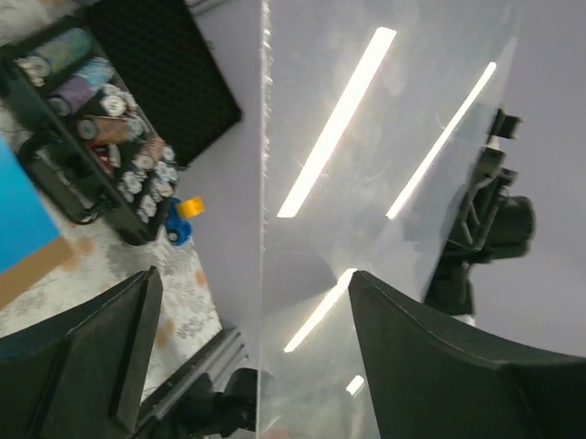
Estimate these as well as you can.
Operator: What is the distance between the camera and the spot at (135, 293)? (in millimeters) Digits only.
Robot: 114
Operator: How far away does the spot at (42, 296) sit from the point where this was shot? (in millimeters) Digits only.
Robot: 446
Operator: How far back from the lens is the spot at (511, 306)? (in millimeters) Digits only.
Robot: 821
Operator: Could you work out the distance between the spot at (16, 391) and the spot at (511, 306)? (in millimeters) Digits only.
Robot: 914
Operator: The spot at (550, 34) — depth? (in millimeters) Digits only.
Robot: 761
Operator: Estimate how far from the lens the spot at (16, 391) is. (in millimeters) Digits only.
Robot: 57
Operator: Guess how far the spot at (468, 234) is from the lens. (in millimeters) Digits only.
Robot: 370
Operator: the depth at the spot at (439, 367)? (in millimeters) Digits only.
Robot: 77
